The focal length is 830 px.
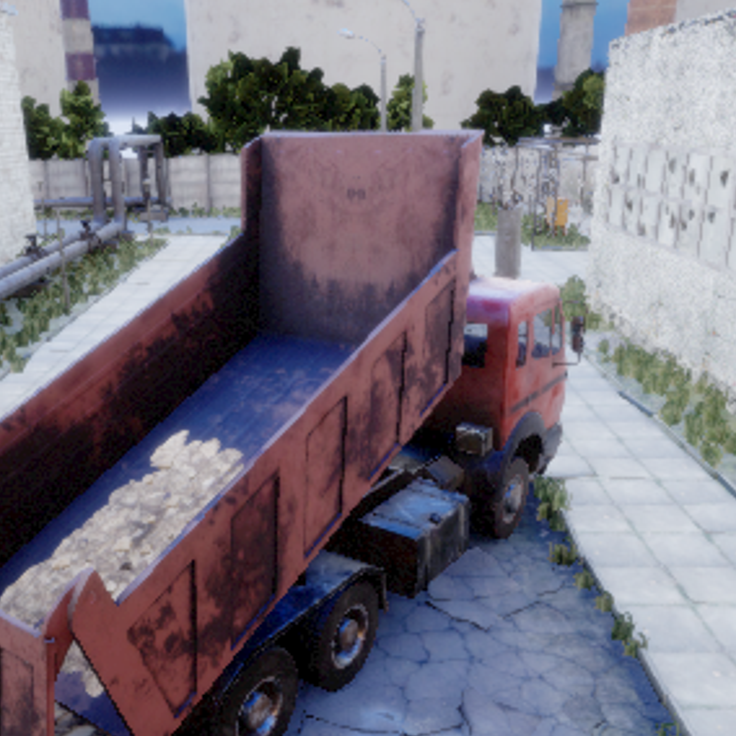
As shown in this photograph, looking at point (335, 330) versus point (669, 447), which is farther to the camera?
point (669, 447)

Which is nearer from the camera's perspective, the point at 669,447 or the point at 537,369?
the point at 537,369

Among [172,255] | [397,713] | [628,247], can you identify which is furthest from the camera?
[172,255]

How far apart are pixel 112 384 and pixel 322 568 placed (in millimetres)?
3153

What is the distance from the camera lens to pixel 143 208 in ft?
186

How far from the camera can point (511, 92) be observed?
206 feet

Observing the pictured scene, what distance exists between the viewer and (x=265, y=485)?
6.98m

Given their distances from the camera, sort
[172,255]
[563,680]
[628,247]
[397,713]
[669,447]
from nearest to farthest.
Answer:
[397,713] < [563,680] < [669,447] < [628,247] < [172,255]

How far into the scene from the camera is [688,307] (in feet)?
67.9

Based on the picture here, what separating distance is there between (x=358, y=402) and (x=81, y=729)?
14.9ft

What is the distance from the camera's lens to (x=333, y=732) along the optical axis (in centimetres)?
843

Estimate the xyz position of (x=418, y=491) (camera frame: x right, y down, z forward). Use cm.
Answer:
(60, 162, 1073)

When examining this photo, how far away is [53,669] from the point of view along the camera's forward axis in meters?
5.24

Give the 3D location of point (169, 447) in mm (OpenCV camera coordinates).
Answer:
(-2343, 941, 9439)

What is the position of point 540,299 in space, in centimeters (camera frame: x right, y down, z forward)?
(233, -91, 1200)

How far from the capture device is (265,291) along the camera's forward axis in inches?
440

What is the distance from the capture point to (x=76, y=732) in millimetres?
8184

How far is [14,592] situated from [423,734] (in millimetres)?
4453

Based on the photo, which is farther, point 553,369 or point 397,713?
point 553,369

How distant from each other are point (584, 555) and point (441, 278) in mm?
5198

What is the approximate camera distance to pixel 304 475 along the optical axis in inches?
292

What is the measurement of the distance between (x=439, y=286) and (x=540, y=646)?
15.0 ft

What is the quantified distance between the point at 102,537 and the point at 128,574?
0.71 m
